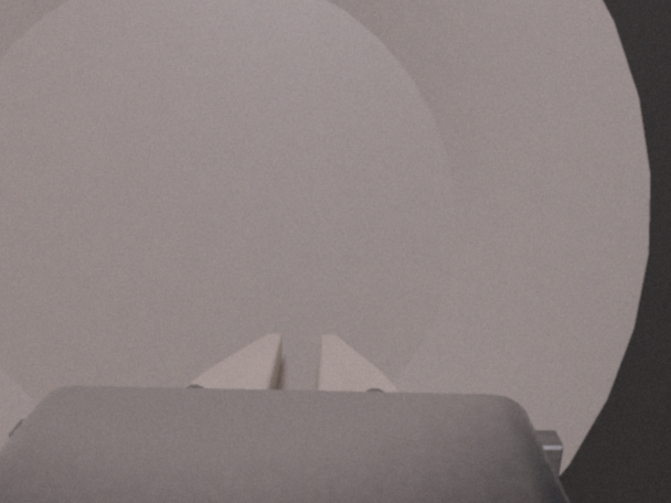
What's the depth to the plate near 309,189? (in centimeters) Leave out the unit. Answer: 18.3
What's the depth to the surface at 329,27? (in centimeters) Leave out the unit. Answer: 17.9
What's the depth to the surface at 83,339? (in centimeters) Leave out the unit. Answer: 18.4
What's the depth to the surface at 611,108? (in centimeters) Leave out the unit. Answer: 17.6
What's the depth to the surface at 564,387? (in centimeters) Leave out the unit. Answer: 18.4
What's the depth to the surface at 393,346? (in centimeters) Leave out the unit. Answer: 18.9
